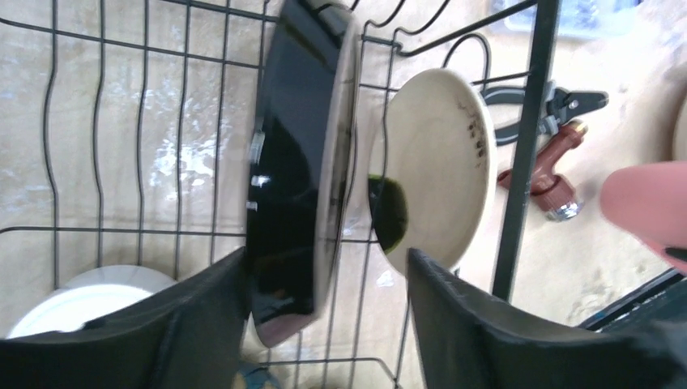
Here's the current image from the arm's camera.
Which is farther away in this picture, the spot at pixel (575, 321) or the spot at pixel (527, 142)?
The spot at pixel (575, 321) is farther.
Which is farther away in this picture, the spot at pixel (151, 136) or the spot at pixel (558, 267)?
The spot at pixel (558, 267) is farther.
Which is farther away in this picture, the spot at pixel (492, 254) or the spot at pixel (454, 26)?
The spot at pixel (492, 254) is farther.
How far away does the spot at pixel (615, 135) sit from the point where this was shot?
Estimated at 400 millimetres.
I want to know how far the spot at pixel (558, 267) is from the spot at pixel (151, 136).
That's roughly 446 millimetres.
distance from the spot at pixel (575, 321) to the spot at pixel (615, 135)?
Approximately 230 millimetres.
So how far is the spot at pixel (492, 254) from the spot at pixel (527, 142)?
Roughly 220 millimetres.
